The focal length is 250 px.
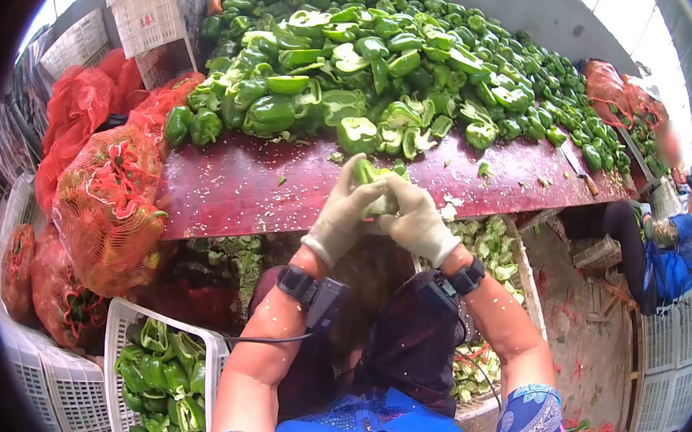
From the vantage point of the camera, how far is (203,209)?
1.556ft

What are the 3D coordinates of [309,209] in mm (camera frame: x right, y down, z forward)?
(-73, -14, 495)

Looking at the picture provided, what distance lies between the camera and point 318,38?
21.10 inches

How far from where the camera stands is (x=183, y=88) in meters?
0.566

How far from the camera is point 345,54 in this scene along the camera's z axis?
20.51 inches

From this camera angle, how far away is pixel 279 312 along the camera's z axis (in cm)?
29.5

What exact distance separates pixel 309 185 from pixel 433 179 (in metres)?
0.282

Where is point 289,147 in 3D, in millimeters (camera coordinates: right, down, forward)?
(-133, -161, 563)

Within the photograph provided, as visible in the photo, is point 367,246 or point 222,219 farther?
point 367,246

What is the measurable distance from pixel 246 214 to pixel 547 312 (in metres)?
1.152

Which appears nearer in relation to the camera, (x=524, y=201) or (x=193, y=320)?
(x=524, y=201)

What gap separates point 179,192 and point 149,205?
0.085m

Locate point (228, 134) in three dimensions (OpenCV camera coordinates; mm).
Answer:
(-304, -207, 571)

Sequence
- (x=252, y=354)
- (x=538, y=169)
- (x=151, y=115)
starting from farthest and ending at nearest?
1. (x=538, y=169)
2. (x=151, y=115)
3. (x=252, y=354)

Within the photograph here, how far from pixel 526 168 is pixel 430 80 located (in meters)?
0.403

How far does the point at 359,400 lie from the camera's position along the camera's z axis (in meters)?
0.325

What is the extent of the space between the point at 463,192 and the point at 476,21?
2.572ft

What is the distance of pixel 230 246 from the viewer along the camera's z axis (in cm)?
81.8

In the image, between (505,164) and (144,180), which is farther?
(505,164)

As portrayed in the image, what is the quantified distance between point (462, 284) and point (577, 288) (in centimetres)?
111.3

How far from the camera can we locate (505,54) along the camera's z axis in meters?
0.704

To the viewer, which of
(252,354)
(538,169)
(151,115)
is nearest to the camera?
(252,354)

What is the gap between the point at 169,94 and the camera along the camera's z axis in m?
0.557
